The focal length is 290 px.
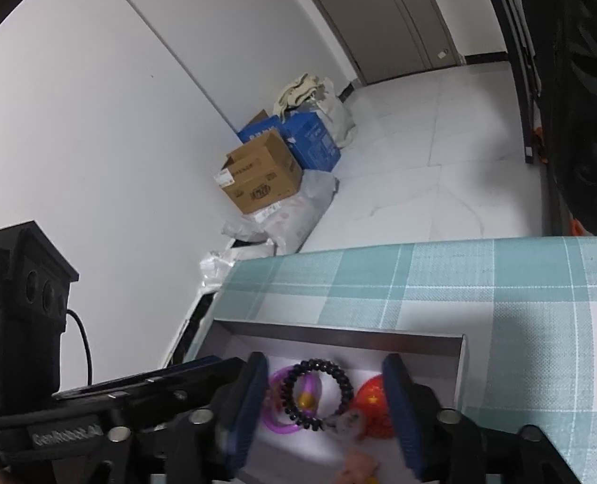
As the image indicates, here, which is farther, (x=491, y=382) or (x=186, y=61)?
(x=186, y=61)

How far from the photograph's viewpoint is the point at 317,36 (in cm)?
184.5

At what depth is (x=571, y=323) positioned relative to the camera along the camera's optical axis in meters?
0.116

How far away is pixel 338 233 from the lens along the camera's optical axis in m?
0.999

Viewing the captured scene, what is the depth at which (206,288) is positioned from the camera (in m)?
1.068

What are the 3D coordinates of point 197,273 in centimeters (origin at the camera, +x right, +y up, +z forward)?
(-39.5, -11.3, 107.8)

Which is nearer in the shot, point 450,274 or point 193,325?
point 450,274

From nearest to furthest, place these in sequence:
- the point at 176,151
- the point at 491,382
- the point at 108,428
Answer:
the point at 108,428 → the point at 491,382 → the point at 176,151

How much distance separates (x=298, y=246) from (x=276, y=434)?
865 mm

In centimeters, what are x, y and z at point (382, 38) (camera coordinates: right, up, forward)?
(58.4, 160.0, 177.4)

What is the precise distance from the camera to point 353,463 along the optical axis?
13.0cm

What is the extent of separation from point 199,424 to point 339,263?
219 mm

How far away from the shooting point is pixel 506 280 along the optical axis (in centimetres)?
16.6

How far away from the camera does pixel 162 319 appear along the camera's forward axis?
94.8cm

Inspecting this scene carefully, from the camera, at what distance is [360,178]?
3.830 ft

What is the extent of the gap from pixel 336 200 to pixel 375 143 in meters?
0.419

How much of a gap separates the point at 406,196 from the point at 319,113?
2.075 ft

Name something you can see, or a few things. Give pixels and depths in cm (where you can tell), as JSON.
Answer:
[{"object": "purple ring", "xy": [281, 422]}, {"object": "red charm", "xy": [374, 405], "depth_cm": 15.3}, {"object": "grey tray", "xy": [343, 332], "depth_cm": 14.6}, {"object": "black spiral bracelet", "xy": [317, 400]}]
